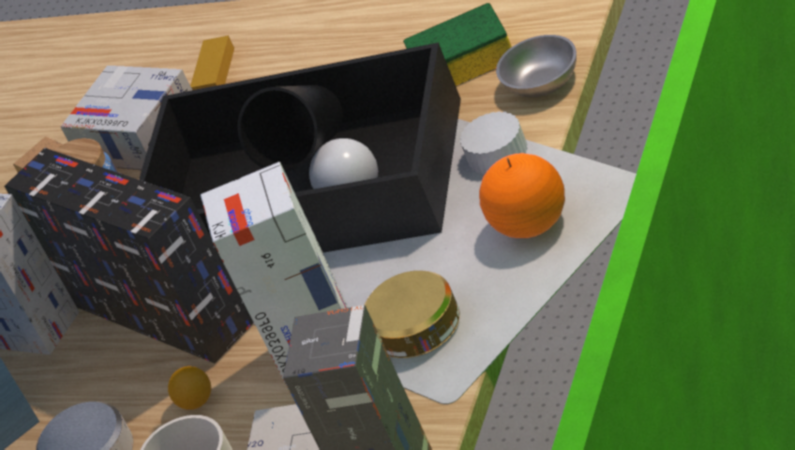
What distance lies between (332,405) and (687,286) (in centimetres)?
41.0

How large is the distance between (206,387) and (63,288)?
23.5cm

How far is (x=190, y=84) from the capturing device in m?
2.511

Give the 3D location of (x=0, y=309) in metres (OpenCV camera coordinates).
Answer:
(-0.384, 0.082, 2.256)

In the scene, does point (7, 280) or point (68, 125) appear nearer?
point (7, 280)

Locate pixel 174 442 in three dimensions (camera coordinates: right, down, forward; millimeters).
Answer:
(-193, 189, 2018)

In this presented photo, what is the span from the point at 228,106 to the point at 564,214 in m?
0.411

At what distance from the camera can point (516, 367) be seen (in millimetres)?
3336

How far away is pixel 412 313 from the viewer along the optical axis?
6.871 feet

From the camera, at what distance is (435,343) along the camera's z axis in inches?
82.46

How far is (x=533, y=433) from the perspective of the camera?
322.8cm

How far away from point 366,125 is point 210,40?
271 mm

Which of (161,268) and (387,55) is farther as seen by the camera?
(387,55)

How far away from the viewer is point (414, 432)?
6.431 feet

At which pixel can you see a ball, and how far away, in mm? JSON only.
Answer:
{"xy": [189, 387], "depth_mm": 2124}

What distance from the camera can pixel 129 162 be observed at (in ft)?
8.056

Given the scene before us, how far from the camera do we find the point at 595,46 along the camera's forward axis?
7.748 ft

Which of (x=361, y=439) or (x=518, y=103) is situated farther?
(x=518, y=103)
